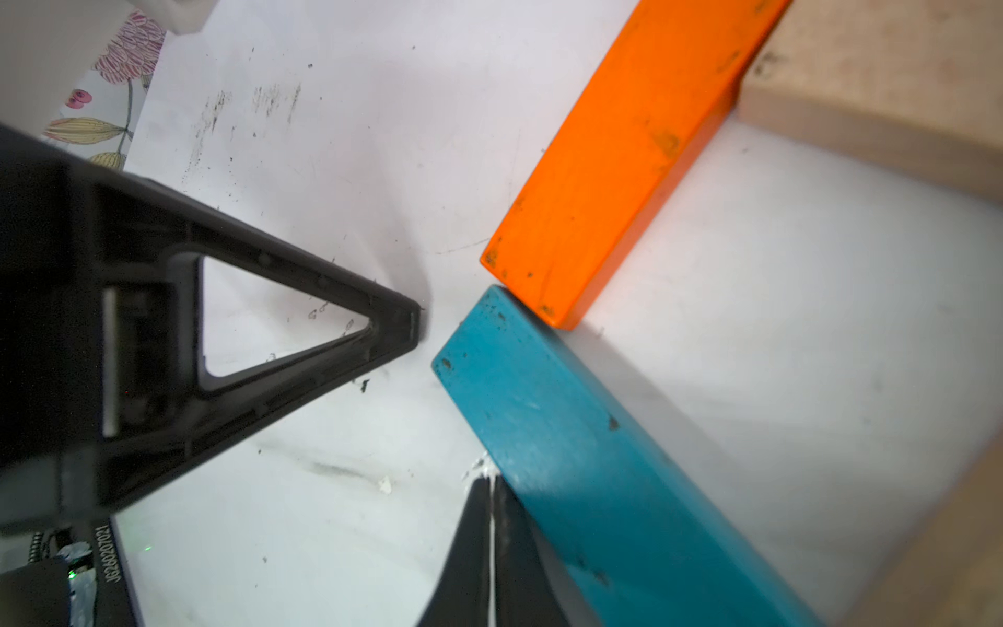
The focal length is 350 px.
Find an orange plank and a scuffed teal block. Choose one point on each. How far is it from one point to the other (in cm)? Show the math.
Orange plank: at (656, 101), depth: about 7.7 cm
Scuffed teal block: at (660, 562), depth: about 6.5 cm
Gap across the image: about 8.6 cm
Depth gap = 7.7 - 6.5 = 1.2 cm
Distance = sqrt(gap across the image^2 + depth gap^2) = sqrt(8.6^2 + 1.2^2) = 8.7 cm
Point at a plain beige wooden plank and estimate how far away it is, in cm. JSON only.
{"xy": [875, 79], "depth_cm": 6.0}
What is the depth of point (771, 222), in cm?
7.4
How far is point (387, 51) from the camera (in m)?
0.15
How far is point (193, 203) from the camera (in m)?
0.07
